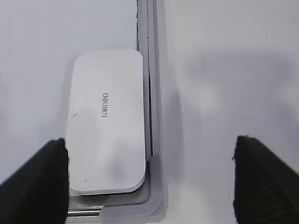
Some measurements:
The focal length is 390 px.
Must the end effector translate rightward to align with the eraser located at (107, 121)? Return a boolean.
false
How far forward of the tool tip is the eraser located at (107, 121), along the tool axis in inches? No need to be exact. Tell me briefly.
Something like 7 in.
